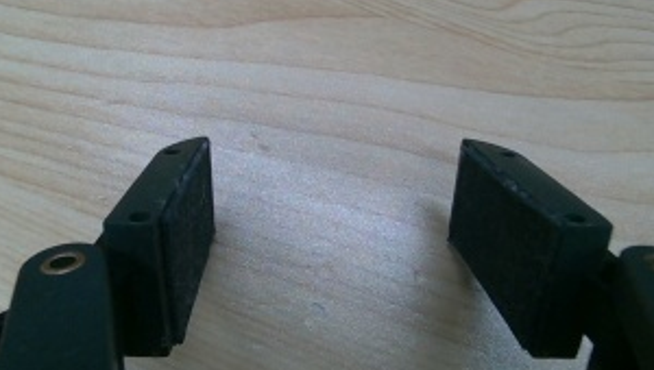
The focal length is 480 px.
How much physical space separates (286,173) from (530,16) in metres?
0.089

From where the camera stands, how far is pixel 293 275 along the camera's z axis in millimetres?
103

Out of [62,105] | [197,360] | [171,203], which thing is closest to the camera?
[171,203]

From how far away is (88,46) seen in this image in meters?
0.127

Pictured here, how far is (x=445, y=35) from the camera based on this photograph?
0.136 m

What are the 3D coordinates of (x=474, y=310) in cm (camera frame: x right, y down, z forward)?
(3.1, 2.6, 10.3)

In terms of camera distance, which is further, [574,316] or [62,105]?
[62,105]

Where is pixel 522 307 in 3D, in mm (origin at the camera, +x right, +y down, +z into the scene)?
(30, 19, 76)

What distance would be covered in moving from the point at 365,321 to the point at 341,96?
57 mm

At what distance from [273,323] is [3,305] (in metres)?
0.057

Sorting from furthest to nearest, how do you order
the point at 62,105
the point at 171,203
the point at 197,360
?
the point at 62,105 → the point at 197,360 → the point at 171,203

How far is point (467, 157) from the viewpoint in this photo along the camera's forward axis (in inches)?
3.53

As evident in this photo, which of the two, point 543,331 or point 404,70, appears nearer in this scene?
point 543,331

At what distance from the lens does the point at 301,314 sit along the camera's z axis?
9.9 centimetres

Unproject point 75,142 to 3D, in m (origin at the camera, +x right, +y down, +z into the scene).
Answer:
(-0.063, -0.011, 0.113)

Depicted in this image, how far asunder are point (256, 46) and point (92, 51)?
0.150 feet

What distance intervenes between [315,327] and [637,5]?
0.137 m

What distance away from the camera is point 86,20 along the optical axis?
0.131 metres

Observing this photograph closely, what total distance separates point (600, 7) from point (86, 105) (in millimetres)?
151

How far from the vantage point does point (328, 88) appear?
0.411 ft

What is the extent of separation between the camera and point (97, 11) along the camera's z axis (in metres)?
0.132

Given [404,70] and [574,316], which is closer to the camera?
[574,316]

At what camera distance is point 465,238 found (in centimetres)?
10.0
